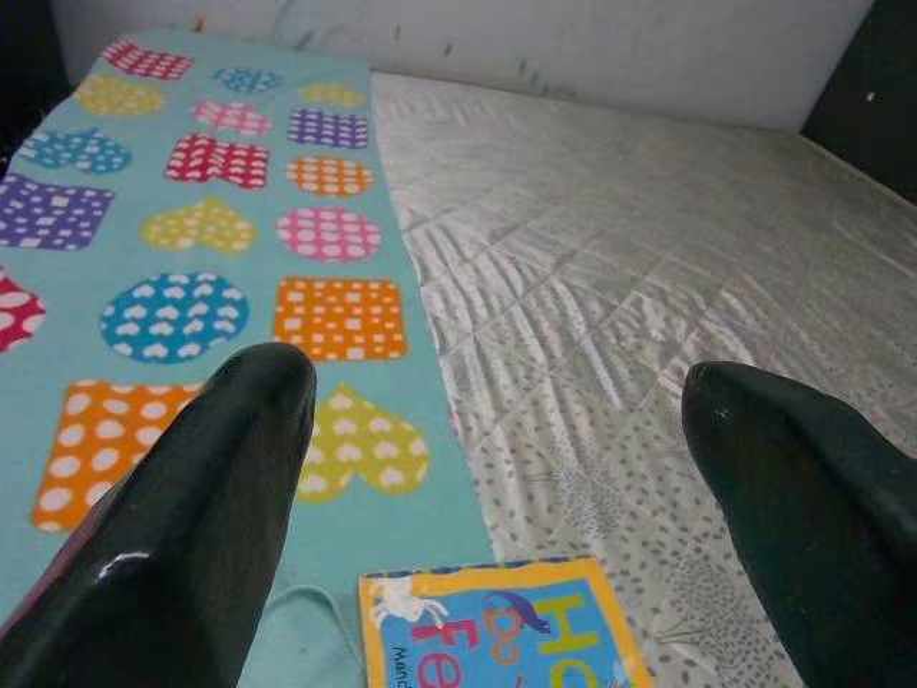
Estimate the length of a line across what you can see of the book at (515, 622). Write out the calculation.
Actual span: about 18.5 cm
Edge pixels: (361, 622), (626, 622)
Apparent span = 626 - 361 = 265 px
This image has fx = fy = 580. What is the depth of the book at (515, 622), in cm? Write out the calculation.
Depth = focal length * actual span / apparent span = 580 * 18.5 / 265 = 40.5 cm
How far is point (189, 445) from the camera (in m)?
0.068
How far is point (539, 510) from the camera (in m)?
0.479
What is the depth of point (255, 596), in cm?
7.8
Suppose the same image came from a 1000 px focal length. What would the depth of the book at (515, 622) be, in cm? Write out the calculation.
Depth = focal length * actual span / apparent span = 1000 * 18.5 / 265 = 69.8 cm
